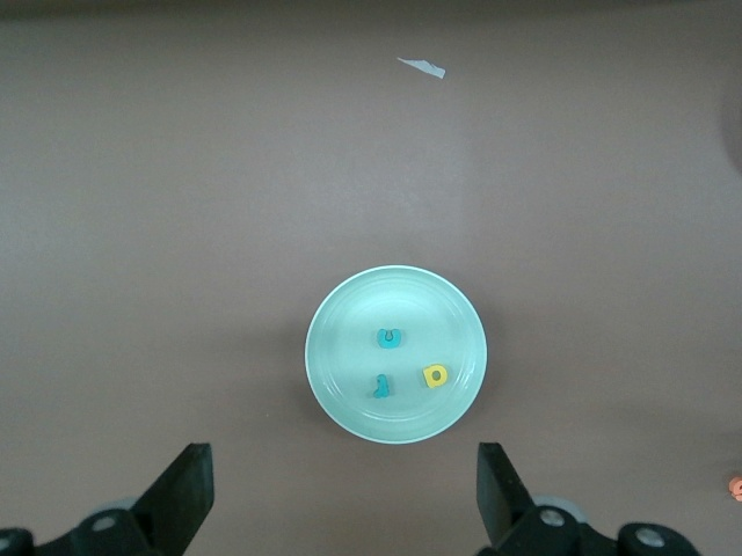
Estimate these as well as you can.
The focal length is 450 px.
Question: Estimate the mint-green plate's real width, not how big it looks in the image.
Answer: 7.7 inches.

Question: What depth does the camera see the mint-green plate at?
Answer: 19.8 inches.

